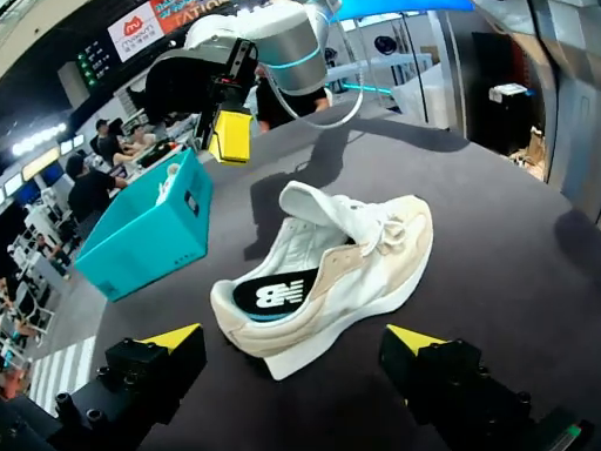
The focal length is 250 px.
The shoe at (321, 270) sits 8.0 in from the camera.
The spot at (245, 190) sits 24.2 in from the camera.
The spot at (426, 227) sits 10.6 in from the camera.
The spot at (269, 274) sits 10.1 in from the camera.
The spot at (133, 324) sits 14.8 in from the camera.
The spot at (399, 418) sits 6.5 in from the camera.
